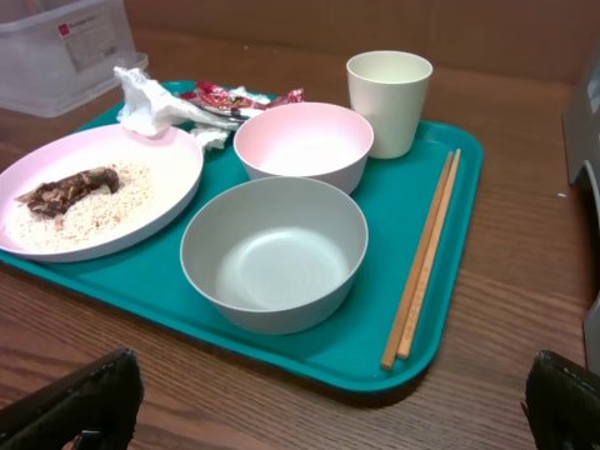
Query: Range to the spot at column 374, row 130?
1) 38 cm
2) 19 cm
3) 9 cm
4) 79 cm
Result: 1)
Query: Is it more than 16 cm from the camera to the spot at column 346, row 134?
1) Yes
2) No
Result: 1)
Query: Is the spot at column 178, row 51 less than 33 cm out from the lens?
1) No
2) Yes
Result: 1)
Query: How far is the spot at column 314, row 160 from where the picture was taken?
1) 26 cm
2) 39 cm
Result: 2)
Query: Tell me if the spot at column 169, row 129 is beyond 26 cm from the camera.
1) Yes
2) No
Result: 1)
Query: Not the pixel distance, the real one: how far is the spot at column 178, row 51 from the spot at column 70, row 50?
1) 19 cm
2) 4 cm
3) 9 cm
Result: 1)
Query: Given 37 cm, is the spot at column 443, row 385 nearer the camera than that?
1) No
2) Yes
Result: 2)
